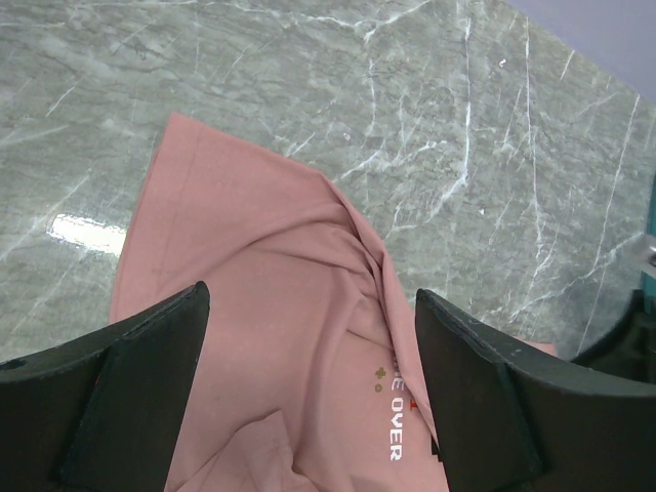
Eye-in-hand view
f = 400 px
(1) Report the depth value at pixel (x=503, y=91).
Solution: Around 48.8 centimetres.
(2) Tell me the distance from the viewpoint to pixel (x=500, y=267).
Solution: Around 44.8 centimetres.
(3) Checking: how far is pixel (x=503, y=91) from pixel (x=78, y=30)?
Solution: Around 44.8 centimetres.
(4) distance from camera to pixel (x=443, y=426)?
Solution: Around 11.4 centimetres.
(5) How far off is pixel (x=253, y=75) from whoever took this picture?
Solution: Around 35.8 centimetres.
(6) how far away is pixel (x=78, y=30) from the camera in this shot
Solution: Around 30.5 centimetres.
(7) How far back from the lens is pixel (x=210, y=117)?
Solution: Around 33.8 centimetres.
